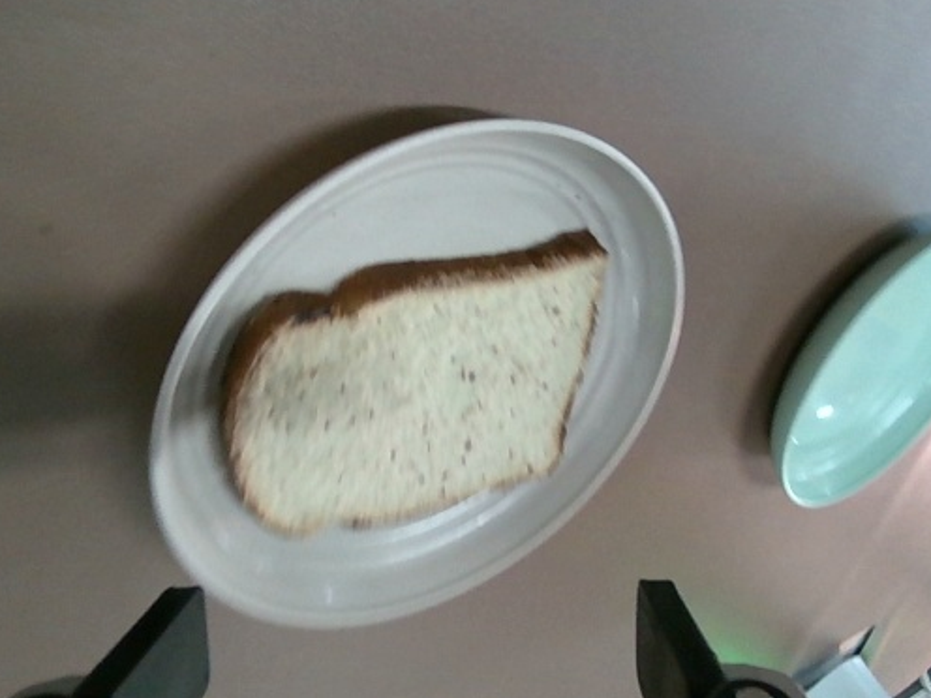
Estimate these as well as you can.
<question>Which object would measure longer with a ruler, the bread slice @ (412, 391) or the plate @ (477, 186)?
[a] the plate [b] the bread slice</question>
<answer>a</answer>
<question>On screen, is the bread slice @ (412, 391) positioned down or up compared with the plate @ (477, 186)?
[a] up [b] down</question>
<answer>b</answer>
